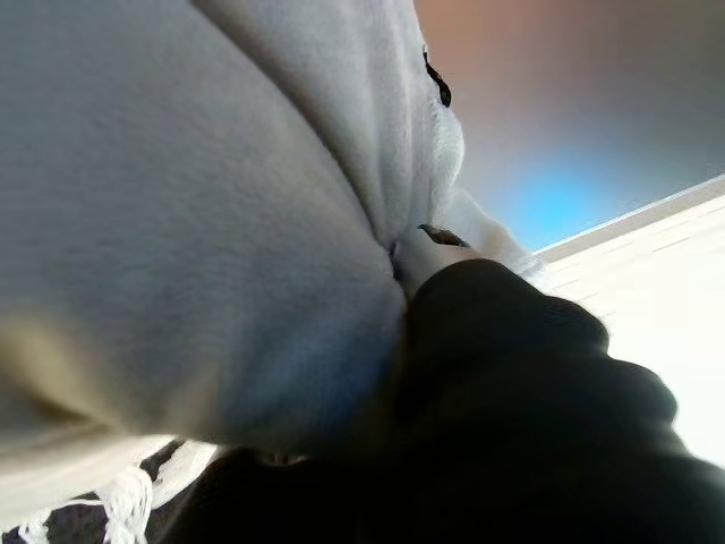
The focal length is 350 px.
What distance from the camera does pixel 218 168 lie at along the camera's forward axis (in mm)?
59

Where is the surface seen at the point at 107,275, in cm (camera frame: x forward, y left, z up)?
(5.2, 3.8, 0.0)

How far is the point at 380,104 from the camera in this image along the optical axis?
3.39 inches

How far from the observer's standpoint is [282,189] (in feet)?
0.21

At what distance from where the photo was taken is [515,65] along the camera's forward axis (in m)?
0.67

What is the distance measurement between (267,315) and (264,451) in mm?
26

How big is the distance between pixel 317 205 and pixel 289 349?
28 mm

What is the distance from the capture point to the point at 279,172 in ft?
0.21

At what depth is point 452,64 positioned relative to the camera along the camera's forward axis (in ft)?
2.31

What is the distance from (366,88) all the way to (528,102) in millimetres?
730

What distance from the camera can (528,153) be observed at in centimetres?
66.9

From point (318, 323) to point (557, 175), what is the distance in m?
0.73

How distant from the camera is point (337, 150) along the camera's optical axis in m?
0.08

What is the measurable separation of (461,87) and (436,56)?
8.7cm

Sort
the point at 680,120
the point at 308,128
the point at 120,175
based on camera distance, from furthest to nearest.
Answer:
the point at 680,120 > the point at 308,128 > the point at 120,175

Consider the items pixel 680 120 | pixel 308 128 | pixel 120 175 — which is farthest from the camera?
pixel 680 120

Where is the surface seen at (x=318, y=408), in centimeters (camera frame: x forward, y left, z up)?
(6.5, 0.8, -2.5)

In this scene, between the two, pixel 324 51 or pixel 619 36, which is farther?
pixel 619 36

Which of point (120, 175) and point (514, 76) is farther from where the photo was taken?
point (514, 76)

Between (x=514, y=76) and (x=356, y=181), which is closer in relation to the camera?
(x=356, y=181)

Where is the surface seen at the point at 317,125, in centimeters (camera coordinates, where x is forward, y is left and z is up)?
(7.5, 0.9, 3.3)

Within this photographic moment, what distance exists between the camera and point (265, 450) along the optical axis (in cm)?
6.5

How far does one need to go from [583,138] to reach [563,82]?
0.378 feet
